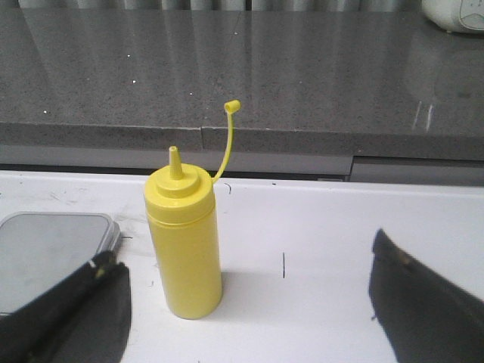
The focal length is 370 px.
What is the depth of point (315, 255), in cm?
46.4
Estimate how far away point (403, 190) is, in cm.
55.7
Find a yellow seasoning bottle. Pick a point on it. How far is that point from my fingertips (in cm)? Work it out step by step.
Where the fingertips would meet: at (249, 275), depth ≈ 11.7 cm
Yellow seasoning bottle: at (178, 189), depth ≈ 30.4 cm
Forward = object depth − fingertip depth = 30.4 − 11.7 = 18.7 cm
Right of the fingertips ≈ -5.3 cm
Down from the fingertips ≈ -1.8 cm
Straight-line distance = √(forward² + right² + down²) = √(18.7² + (-5.3)² + (-1.8)²) = 19.5 cm
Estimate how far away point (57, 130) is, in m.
0.552
